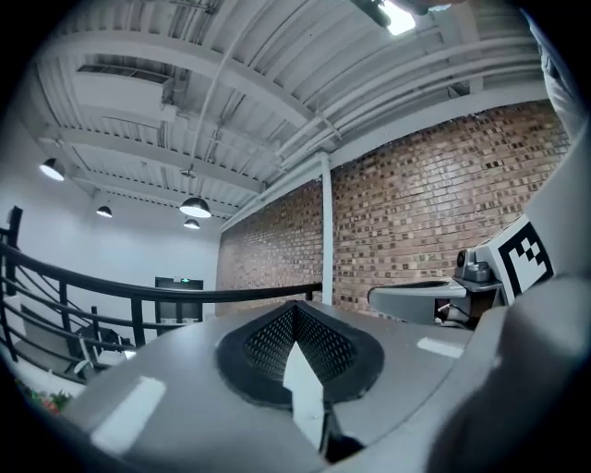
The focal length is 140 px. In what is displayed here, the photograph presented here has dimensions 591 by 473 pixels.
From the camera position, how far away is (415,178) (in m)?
0.952

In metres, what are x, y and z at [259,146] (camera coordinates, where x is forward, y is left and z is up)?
(1.764, 0.526, 1.265)

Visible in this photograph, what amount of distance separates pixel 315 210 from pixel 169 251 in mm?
5639

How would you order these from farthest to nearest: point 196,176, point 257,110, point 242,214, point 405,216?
point 242,214, point 196,176, point 257,110, point 405,216

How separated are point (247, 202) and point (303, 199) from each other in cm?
283.4

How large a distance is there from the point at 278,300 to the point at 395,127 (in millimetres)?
2755

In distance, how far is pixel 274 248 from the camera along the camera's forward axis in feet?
7.905

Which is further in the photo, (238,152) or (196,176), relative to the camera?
(238,152)

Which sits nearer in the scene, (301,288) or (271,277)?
(301,288)

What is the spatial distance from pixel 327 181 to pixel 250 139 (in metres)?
1.249

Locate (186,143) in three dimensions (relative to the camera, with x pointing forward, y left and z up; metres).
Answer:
(1.795, 1.910, 1.592)

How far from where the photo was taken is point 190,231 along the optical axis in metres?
4.768

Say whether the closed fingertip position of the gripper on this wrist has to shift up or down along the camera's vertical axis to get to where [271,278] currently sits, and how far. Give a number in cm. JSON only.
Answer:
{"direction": "down", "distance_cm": 70.0}

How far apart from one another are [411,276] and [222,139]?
2938 mm

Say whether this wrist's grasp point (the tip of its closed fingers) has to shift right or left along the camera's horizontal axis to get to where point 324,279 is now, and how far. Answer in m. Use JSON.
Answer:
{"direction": "right", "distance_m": 0.271}

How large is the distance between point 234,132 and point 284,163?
2.732 ft

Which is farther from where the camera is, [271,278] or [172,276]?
[172,276]

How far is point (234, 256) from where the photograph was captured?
4.066 meters

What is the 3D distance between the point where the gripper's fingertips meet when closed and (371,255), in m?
1.272

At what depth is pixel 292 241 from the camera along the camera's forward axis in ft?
6.808

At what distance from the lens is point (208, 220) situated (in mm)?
5251

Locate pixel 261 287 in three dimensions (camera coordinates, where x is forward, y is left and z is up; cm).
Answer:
(251.2, 64.6, -100.3)

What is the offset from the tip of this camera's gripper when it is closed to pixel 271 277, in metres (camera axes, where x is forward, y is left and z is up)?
(2.224, 0.438, -0.686)

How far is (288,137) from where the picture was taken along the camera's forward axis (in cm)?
187.5

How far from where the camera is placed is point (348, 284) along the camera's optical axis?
129.2 centimetres

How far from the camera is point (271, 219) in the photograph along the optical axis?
104.54 inches

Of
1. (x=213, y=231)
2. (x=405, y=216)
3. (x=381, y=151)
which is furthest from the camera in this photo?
(x=213, y=231)
